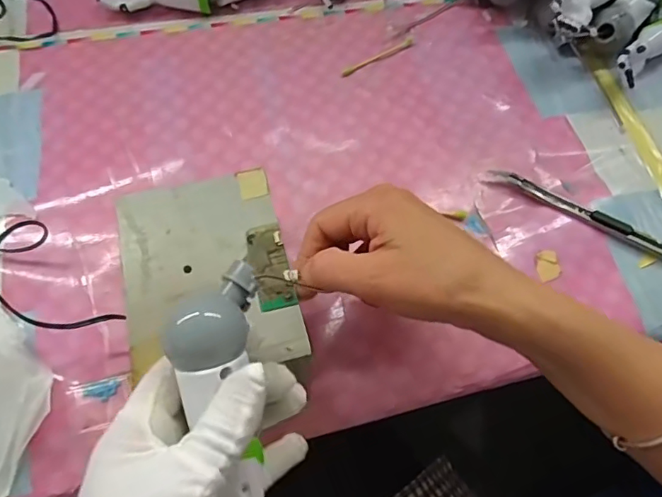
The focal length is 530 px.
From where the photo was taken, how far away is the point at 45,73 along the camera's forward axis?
43.3cm

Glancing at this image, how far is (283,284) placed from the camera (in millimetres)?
292

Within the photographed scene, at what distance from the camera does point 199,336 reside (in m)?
0.227

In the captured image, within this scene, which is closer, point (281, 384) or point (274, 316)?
point (281, 384)

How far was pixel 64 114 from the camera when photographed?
0.413 meters

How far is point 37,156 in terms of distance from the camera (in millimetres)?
395

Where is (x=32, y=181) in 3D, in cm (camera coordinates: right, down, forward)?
(-21.5, -4.8, 38.2)

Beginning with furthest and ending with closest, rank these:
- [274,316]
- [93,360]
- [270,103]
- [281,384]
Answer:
[270,103] > [93,360] > [274,316] > [281,384]

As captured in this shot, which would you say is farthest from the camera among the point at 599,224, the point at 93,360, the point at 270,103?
the point at 270,103

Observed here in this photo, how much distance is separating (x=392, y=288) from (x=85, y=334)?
20.5cm

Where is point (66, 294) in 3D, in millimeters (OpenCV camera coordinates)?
(-171, 30, 342)

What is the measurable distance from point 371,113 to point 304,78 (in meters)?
0.065

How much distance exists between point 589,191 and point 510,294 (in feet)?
0.610

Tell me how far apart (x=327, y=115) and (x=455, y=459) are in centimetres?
91.1

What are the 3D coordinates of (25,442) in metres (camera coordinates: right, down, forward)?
(-0.172, 0.109, 0.297)

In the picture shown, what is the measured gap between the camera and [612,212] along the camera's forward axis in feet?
1.264

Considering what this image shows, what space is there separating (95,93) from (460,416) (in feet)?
3.107

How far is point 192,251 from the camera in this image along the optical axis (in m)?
0.304

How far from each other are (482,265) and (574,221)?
0.161 metres

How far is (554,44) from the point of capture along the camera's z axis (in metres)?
0.463

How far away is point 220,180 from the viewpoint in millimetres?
325

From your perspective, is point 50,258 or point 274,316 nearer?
point 274,316

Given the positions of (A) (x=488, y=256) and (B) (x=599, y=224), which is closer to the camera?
(A) (x=488, y=256)
